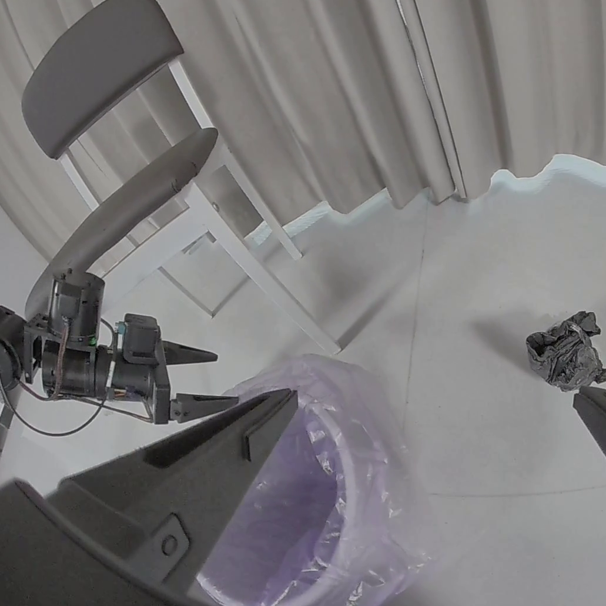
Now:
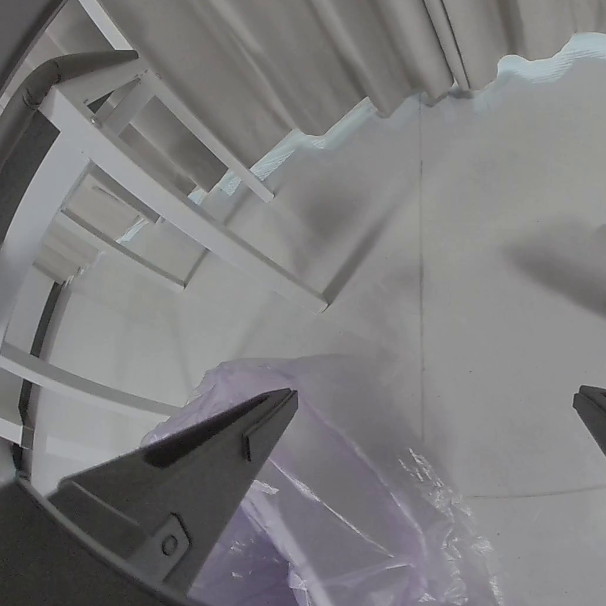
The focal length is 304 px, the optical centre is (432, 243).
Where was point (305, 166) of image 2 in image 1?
[330, 235]
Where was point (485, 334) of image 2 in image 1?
[452, 382]
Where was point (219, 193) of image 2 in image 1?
[252, 239]
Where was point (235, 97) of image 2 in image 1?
[280, 169]
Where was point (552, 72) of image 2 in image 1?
[535, 187]
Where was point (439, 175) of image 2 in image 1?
[435, 263]
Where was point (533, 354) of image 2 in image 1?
[484, 399]
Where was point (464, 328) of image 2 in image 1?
[438, 377]
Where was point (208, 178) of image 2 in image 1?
[245, 226]
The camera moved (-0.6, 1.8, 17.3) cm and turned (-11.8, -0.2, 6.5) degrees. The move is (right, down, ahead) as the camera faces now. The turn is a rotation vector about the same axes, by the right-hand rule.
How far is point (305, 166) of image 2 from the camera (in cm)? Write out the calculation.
Match in image 1: (330, 235)
Lens distortion: too large to triangulate
Depth ≈ 68.7 cm
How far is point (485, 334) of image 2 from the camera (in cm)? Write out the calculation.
Match in image 1: (452, 382)
Lens distortion: too large to triangulate
Depth ≈ 34.5 cm
